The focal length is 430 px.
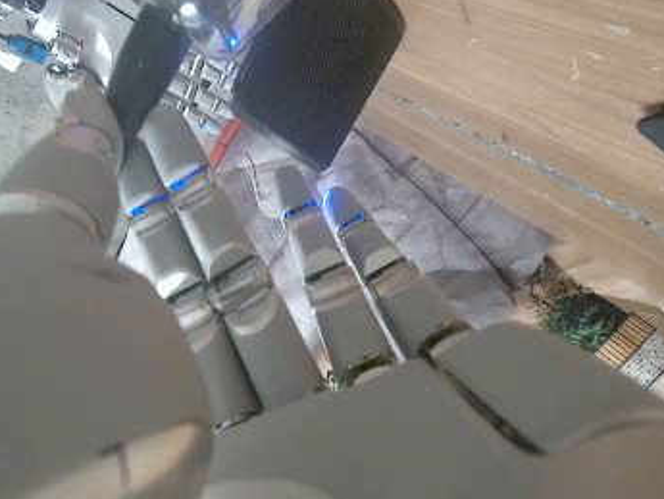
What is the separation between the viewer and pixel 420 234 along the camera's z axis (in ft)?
2.31

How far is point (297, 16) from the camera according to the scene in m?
0.26

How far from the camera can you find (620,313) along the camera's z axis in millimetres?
555

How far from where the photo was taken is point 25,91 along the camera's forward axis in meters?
0.75

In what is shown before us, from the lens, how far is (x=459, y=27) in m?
0.25

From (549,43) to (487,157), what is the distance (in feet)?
0.80

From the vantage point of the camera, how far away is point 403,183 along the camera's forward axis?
2.367ft

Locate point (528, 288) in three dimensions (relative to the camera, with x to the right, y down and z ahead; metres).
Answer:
(0.260, 0.050, 0.603)

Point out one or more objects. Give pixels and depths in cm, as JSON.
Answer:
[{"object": "speaker", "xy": [320, 64], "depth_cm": 27.0}]

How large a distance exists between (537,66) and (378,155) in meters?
0.52

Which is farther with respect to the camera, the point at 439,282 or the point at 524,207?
the point at 439,282

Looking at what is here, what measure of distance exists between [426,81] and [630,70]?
0.606ft

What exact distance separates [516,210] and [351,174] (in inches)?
10.99

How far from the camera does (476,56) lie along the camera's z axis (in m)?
0.27

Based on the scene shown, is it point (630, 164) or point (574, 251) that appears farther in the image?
point (574, 251)

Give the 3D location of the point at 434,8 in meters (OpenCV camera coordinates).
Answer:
(0.053, -0.117, 0.247)

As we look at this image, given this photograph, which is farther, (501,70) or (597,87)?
(501,70)

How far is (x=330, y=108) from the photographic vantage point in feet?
0.93
